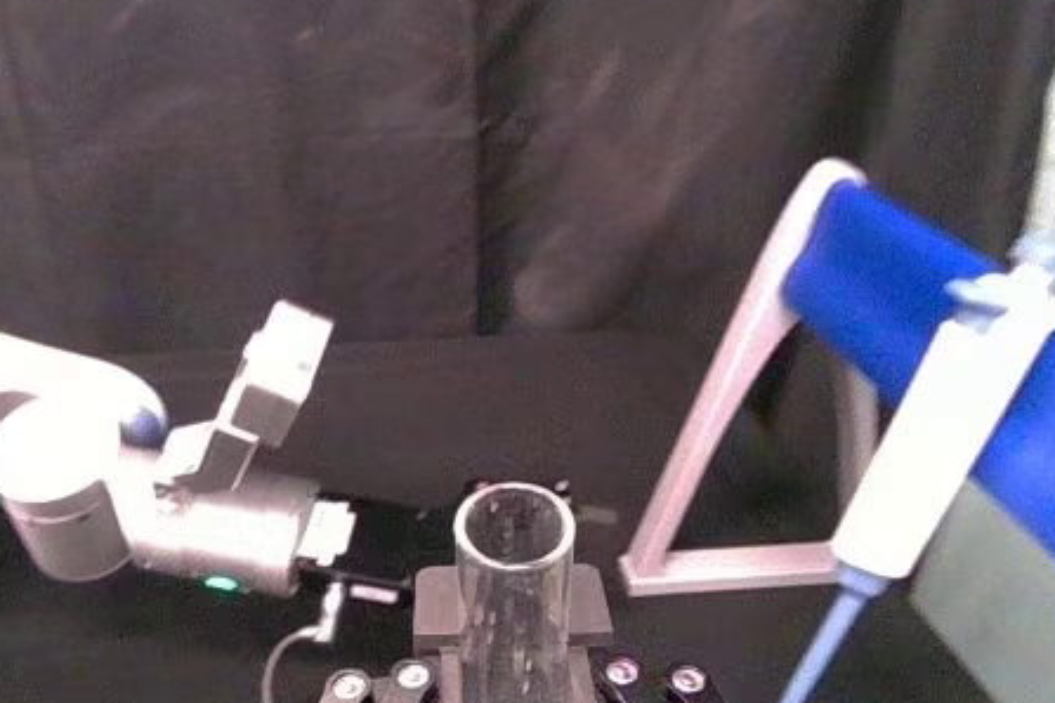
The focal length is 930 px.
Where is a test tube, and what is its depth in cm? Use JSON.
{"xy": [515, 529], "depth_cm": 16.4}
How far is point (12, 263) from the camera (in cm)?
82.2
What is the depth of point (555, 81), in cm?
78.6
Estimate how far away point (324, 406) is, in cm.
77.9
